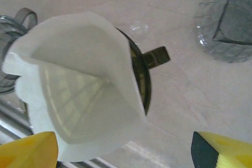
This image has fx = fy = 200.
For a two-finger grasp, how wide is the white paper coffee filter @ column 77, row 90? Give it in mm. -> Roughly 80 mm.
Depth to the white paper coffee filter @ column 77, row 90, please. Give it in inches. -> The depth is 8 in.
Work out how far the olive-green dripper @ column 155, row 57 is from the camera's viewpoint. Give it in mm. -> Roughly 161 mm from the viewpoint.
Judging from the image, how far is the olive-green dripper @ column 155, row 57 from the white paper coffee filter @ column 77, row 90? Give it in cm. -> I get 8 cm.
